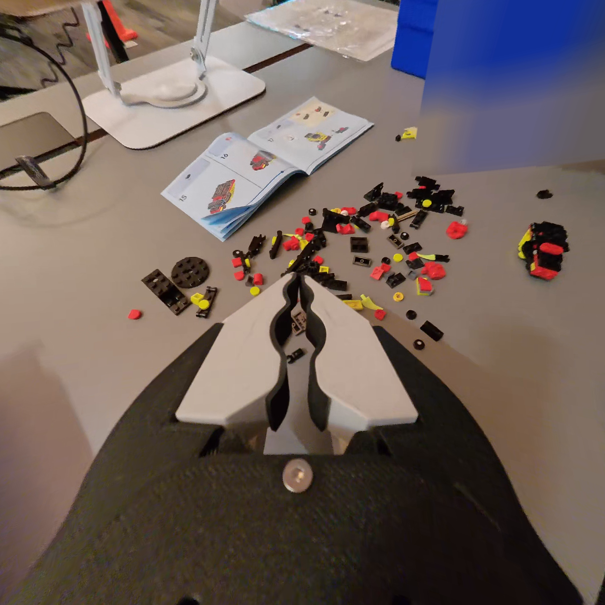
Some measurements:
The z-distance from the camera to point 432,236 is 249 mm.
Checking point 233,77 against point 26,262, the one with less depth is point 26,262.
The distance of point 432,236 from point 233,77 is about 390 mm.
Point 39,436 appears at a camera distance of 167 mm.
